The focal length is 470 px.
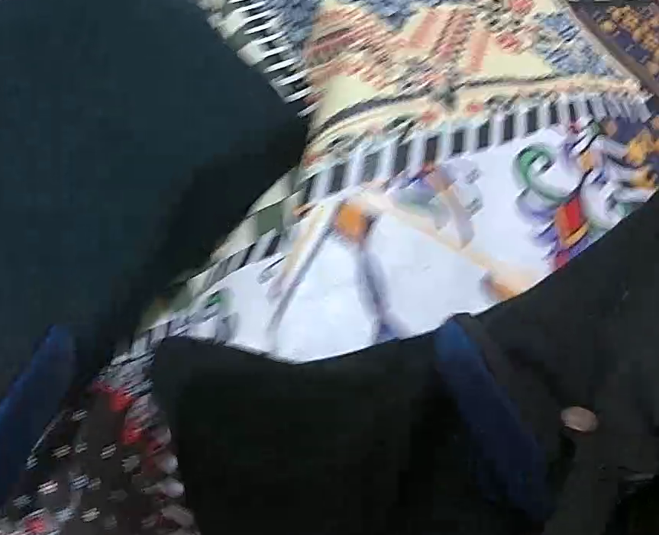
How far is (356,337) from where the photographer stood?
0.121 metres

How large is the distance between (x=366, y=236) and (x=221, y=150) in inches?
2.44

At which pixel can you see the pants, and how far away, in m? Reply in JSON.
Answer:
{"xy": [518, 389], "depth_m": 0.084}

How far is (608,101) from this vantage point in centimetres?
15.3

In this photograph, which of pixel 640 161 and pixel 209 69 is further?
pixel 209 69

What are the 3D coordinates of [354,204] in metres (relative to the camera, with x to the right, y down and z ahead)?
(0.007, -0.018, 0.133)

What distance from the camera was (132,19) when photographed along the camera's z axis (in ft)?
0.786

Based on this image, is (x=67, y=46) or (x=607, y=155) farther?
(x=67, y=46)

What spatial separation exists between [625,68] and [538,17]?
0.163ft

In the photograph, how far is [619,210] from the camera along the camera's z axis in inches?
5.16

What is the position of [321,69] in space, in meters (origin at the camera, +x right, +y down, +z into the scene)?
(-0.002, -0.069, 0.156)

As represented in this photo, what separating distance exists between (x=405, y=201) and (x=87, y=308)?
0.434 feet

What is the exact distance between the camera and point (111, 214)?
177mm

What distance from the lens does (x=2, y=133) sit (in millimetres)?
225

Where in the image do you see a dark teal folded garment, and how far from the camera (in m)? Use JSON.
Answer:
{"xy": [83, 130], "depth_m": 0.206}

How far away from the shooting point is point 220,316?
5.93 inches

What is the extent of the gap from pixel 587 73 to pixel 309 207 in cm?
13.4

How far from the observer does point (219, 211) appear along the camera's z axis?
162mm

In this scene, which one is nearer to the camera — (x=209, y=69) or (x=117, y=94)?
(x=209, y=69)
